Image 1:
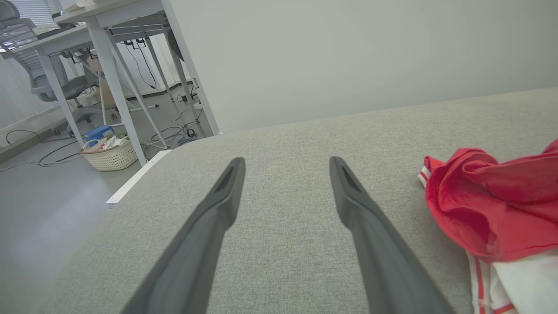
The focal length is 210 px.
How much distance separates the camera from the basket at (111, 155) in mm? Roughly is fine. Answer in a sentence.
Measured from the camera, the basket at (111, 155) is 1229 mm away.
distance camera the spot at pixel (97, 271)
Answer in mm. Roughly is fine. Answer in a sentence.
The spot at pixel (97, 271) appears at a camera distance of 251 mm.
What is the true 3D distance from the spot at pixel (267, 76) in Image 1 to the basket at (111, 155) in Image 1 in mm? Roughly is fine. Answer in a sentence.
distance from the spot at pixel (267, 76) in Image 1 to the basket at (111, 155) in Image 1 is roughly 1130 mm
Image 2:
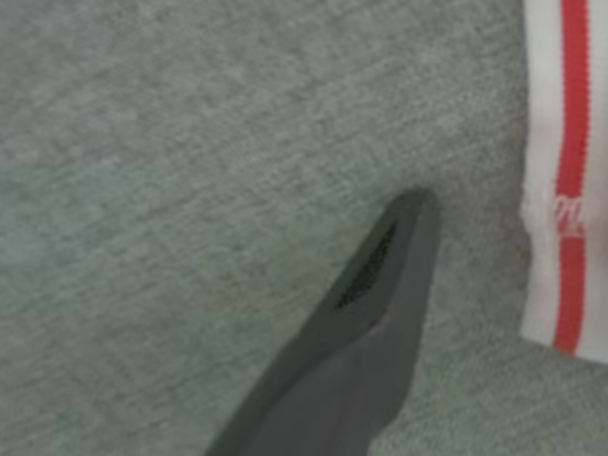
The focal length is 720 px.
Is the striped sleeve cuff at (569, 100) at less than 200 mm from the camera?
Yes
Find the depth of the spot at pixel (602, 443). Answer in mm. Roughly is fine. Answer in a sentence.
The distance between the lens and the spot at pixel (602, 443) is 114 mm.
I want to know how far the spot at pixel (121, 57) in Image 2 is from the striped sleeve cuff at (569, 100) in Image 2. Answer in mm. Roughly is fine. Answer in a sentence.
In the real scene, the spot at pixel (121, 57) in Image 2 and the striped sleeve cuff at (569, 100) in Image 2 are separated by 58 mm, point to point.
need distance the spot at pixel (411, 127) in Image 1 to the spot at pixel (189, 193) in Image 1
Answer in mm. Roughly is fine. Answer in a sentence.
A straight line from the spot at pixel (411, 127) in Image 1 to the spot at pixel (189, 193) in Image 1 would be 388 mm long.
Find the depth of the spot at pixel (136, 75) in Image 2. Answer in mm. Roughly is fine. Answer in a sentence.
From the lens, the spot at pixel (136, 75) in Image 2 is about 103 mm away.
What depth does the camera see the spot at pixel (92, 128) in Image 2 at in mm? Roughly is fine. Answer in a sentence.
The spot at pixel (92, 128) in Image 2 has a depth from the camera of 108 mm.
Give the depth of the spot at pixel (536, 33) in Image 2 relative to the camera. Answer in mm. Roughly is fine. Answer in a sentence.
Relative to the camera, the spot at pixel (536, 33) in Image 2 sits at a depth of 87 mm.
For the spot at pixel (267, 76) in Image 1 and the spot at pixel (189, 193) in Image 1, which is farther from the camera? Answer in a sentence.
Out of the spot at pixel (267, 76) in Image 1 and the spot at pixel (189, 193) in Image 1, the one further from the camera is the spot at pixel (267, 76) in Image 1.
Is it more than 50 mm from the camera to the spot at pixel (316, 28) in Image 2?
Yes
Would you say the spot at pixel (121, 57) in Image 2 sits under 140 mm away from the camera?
Yes
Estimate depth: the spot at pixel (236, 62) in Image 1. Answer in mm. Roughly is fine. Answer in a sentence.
The depth of the spot at pixel (236, 62) in Image 1 is 677 mm.
